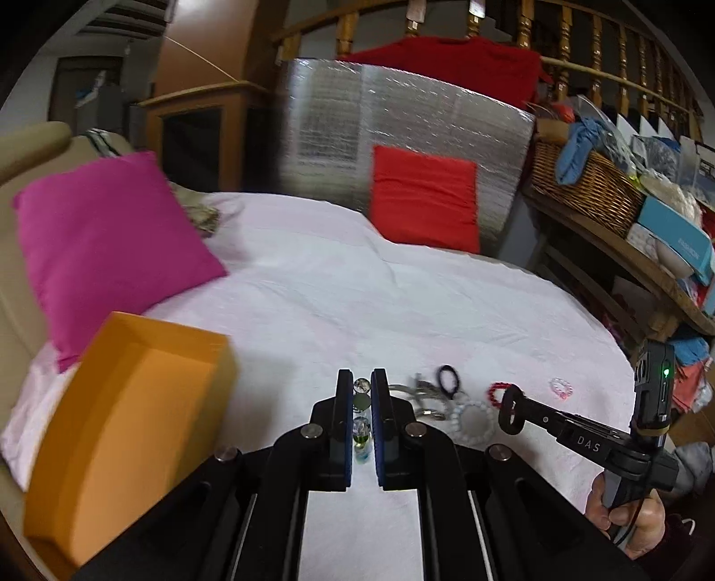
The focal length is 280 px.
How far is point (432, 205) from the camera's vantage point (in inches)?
33.87

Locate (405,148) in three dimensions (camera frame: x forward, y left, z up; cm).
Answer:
(90.9, -18.6, 60.5)

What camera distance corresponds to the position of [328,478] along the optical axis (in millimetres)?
66

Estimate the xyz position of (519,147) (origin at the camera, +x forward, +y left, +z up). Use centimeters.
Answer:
(81.8, -65.4, 63.8)

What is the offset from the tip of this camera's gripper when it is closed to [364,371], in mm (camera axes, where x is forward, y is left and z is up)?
(221, -10, -49)

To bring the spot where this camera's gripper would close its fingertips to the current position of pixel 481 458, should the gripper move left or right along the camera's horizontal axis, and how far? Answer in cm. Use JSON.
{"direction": "right", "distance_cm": 3.7}

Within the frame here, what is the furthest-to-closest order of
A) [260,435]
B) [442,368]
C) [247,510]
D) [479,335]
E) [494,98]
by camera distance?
[494,98] > [479,335] > [442,368] > [260,435] > [247,510]

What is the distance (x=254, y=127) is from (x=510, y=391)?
3.427 feet

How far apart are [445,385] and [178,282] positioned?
0.468 meters

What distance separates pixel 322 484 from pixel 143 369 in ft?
1.116

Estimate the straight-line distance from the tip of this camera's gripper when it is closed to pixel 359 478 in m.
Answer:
0.165

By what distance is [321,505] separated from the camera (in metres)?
0.203

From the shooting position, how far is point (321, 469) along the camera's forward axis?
0.068 m

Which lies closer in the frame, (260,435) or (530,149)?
(260,435)

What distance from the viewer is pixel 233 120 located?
662 mm

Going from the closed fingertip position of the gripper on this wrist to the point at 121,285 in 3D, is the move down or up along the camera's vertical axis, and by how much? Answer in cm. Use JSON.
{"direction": "up", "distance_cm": 6.8}

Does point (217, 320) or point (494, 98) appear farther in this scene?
point (494, 98)

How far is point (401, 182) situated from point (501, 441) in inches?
33.58

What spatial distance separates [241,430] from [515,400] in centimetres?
27.9

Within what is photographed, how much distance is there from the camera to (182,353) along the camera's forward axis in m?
0.298

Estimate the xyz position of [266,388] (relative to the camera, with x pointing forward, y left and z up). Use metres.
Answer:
(0.303, 0.107, -0.096)

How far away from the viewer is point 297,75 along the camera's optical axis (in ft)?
2.387

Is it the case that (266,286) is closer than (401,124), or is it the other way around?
(266,286)

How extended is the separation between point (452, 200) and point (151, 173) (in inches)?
35.61

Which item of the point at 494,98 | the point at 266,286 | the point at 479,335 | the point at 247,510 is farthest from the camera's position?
the point at 494,98

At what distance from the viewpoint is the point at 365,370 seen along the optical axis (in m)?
0.354

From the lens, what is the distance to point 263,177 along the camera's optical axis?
3.220 ft
